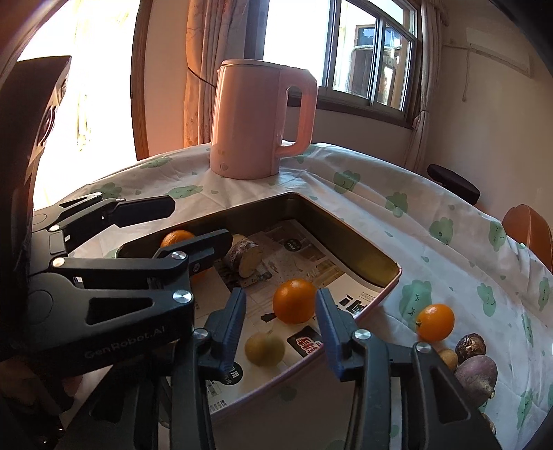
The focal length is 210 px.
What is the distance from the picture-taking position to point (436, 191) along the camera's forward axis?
284mm

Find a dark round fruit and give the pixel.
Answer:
(469, 348)

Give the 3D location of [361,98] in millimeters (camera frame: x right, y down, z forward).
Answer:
(638, -1079, 1292)

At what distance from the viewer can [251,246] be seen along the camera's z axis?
178 mm

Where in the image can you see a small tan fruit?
(448, 358)

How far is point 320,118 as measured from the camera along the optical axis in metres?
1.186

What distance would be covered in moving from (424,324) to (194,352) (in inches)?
6.92

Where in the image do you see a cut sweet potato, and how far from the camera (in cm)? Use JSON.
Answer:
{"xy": [244, 258], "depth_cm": 17.4}

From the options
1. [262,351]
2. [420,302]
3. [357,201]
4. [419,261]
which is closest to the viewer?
[262,351]

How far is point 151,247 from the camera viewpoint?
6.40 inches

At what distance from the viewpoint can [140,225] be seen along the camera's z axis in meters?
0.236

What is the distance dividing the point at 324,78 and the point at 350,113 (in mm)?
322

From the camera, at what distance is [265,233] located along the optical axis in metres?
0.241

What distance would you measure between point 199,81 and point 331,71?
2.910ft

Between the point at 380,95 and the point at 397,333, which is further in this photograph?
the point at 380,95

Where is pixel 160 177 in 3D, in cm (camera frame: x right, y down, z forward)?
(-21.4, -11.1, 33.1)

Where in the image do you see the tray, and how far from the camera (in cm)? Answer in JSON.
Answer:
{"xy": [363, 253], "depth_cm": 18.5}

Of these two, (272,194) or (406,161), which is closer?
(272,194)

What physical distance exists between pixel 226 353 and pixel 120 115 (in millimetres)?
1103

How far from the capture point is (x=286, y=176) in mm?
379

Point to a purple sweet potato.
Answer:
[476, 377]

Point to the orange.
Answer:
(176,239)

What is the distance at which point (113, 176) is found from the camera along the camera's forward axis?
28.6cm
